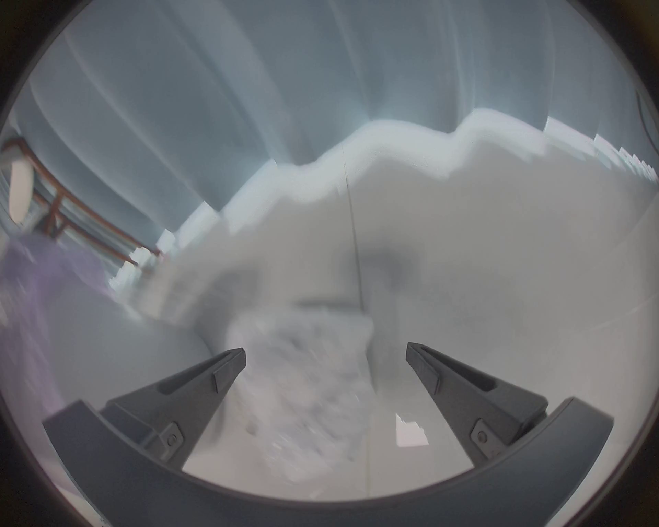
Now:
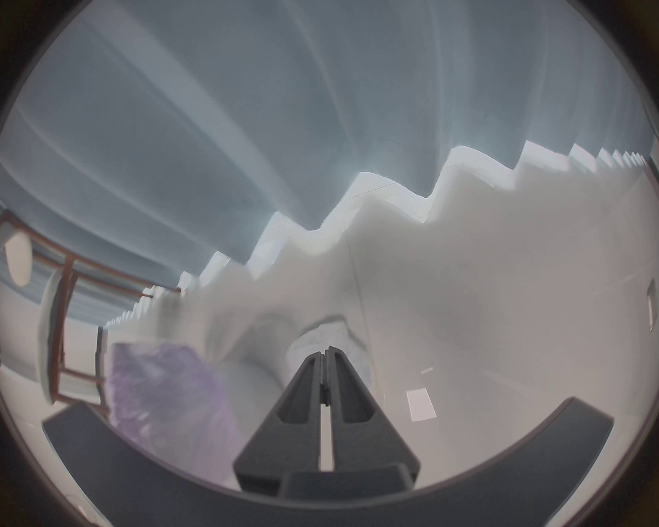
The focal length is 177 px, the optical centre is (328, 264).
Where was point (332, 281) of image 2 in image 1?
[319, 228]
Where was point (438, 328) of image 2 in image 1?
[478, 295]
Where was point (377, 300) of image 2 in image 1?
[380, 250]
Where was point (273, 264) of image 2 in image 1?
[255, 215]
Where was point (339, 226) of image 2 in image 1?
[340, 173]
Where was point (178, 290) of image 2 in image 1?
[157, 253]
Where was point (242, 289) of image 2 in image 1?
[215, 245]
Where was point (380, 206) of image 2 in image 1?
[392, 153]
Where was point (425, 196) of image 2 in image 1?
[446, 143]
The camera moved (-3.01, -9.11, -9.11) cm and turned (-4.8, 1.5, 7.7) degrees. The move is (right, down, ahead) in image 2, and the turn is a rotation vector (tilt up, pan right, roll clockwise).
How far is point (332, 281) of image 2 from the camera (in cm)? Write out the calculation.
Same point in image 1: (319, 228)
Lens distortion: small
Without the rotation = (319, 228) rotated by (4.8, -1.5, -7.7) degrees = (308, 214)
Disparity in y = 214 - 281 = -67 px
Pixels from centre = 214 - 264 = -50 px
Depth = (focal length × move down - pixels from centre × move ahead) / disparity = (177 × (-9.11) - (-50) × (-9.11)) / (-67) = (-1612.47 - 455.5) / (-67) = -2067.97 / (-67) = 30.9 cm
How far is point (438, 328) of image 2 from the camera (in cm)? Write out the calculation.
Same point in image 1: (478, 295)
Lens distortion: too large to triangulate
Depth ≈ 21.3 cm
